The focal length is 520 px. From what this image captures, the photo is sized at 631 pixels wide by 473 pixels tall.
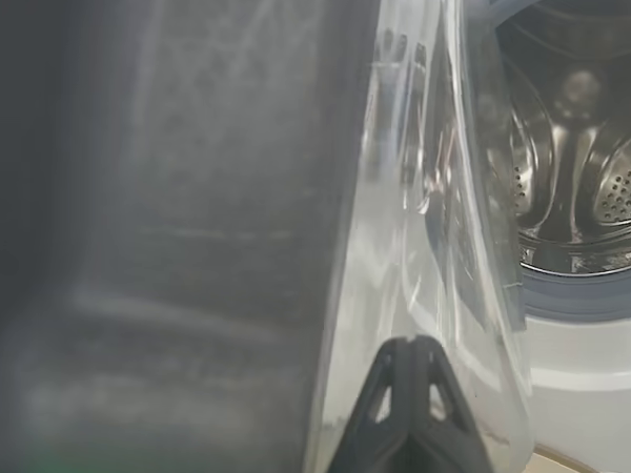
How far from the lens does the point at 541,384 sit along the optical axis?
51.5 cm

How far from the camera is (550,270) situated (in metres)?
0.490

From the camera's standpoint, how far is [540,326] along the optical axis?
504 millimetres

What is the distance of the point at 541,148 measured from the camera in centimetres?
44.7

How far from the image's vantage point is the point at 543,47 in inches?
15.45

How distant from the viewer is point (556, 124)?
0.433 metres

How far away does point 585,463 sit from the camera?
53.9 cm

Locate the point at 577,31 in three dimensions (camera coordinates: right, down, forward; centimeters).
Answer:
(19.8, -15.9, 37.3)

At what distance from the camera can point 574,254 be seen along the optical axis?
1.566 feet

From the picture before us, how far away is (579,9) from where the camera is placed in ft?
1.178

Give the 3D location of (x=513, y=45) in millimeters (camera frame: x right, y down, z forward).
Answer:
(156, -154, 400)
